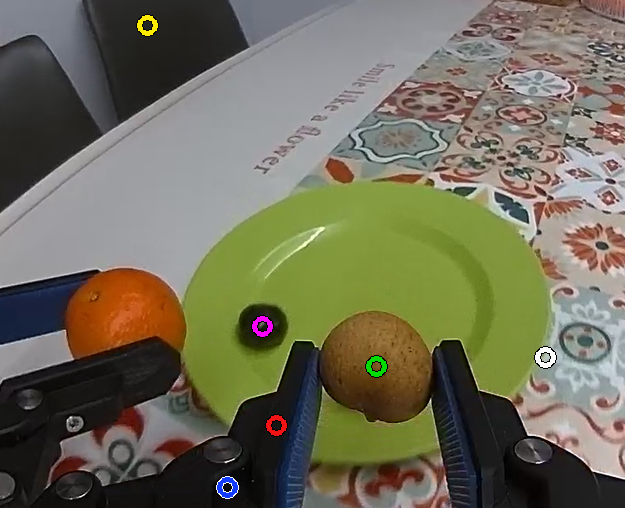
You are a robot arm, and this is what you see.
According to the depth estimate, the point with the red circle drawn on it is 89 mm from the camera.
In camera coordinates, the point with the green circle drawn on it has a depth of 107 mm.
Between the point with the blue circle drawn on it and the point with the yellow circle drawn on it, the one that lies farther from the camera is the point with the yellow circle drawn on it.
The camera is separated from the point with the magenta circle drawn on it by 279 mm.
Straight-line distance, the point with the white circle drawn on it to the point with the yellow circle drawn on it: 1052 mm.
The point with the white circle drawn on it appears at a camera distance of 257 mm.
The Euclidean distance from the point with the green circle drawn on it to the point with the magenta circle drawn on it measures 178 mm.
